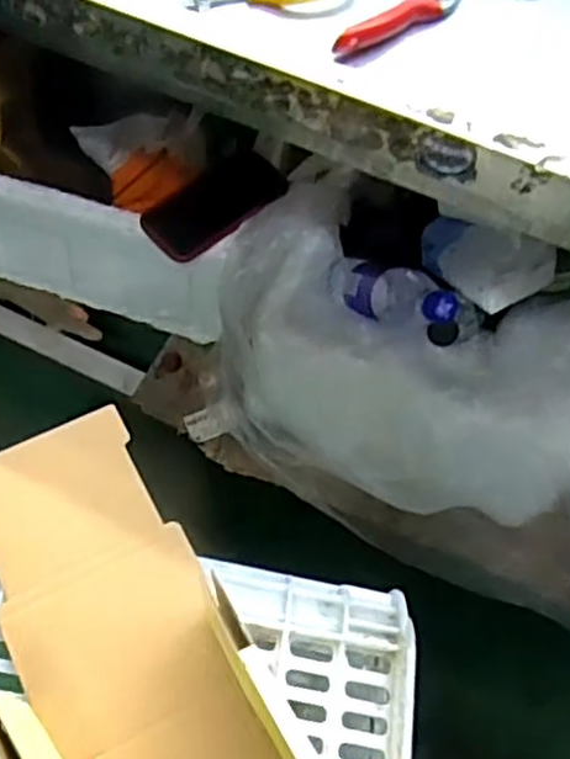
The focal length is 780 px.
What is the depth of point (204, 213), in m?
0.910
